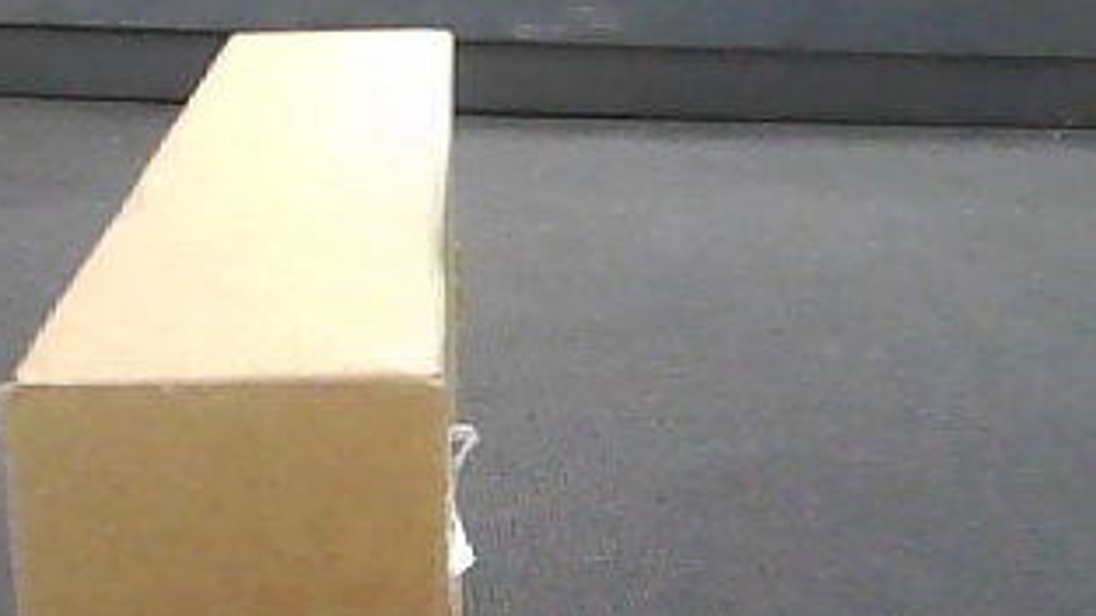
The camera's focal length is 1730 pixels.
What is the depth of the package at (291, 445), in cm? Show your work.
Actual span: about 5.1 cm
Opposite edges: (5, 447), (449, 444)
Apparent span = sqrt((449 - 5)^2 + (447 - 444)^2) = 444 px
Depth = focal length * actual span / apparent span = 1730 * 5.1 / 444 = 19.9 cm
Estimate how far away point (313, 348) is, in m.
0.205
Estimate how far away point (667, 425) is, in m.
0.562
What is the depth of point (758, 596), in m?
0.458
